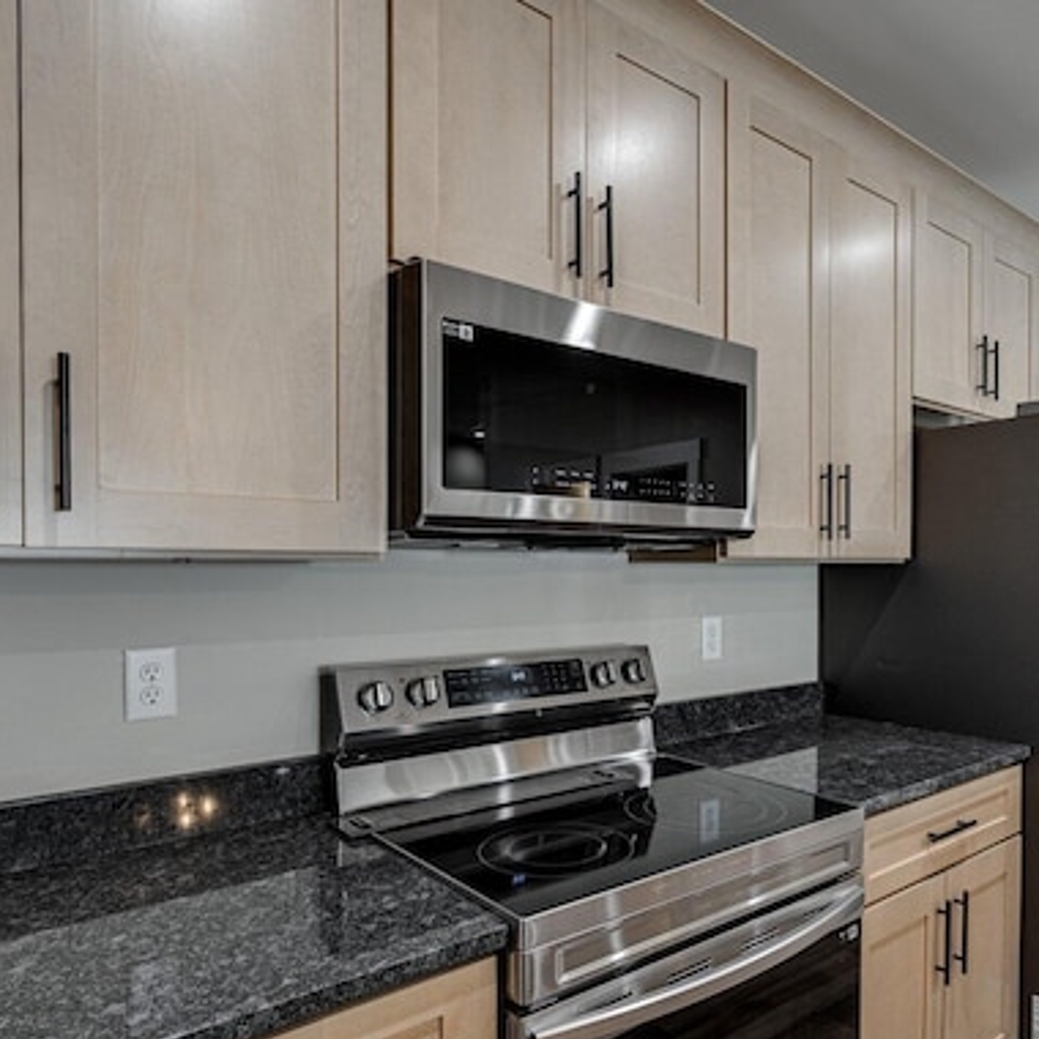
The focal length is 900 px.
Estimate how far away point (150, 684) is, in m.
1.421
